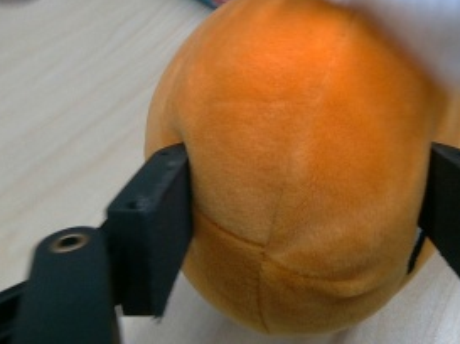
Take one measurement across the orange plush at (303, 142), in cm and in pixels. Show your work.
Real size ≈ 7.7 cm
Edges: (221, 307), (366, 17)
Size in pixels = √((366 − 221)² + (307 − 17)²) = 324 px
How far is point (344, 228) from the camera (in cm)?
7.8
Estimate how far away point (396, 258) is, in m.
0.085
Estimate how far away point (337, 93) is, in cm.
8.0
